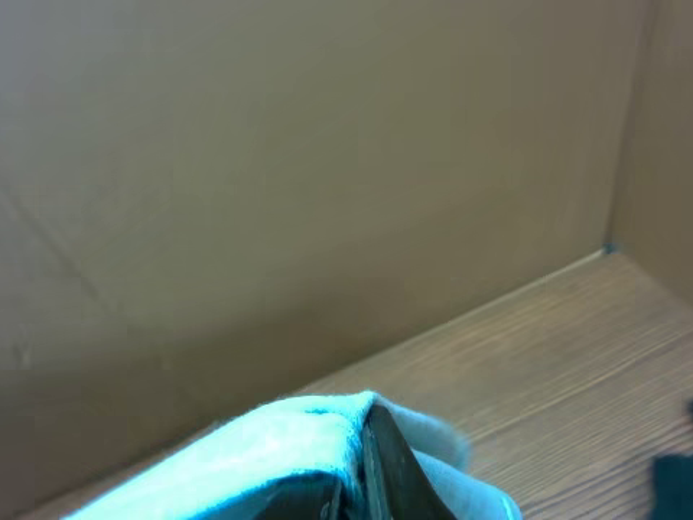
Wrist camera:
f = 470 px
Question: Need depth of point (488, 345) from the camera. Measure in centimetres.
Answer: 66.0 cm

Question: How far does point (65, 132) sit from point (513, 129)? Measure in centimetres.
Answer: 45.3 cm

Question: Depth estimate for point (153, 386), please. Measure in centimetres.
Answer: 58.4 cm

Question: Give the depth of point (277, 302) relative to the camera. Measure in centimetres.
Answer: 57.4 cm

Question: How far from the camera would you say point (65, 132) is? Measure in centimetres.
Answer: 37.5 cm

Question: Please report the distance between the lens and point (513, 129). Measure in centimetres.
Answer: 54.0 cm

Question: What is the distance between the camera and point (630, 71)? Measure in centimetres.
Answer: 54.7 cm

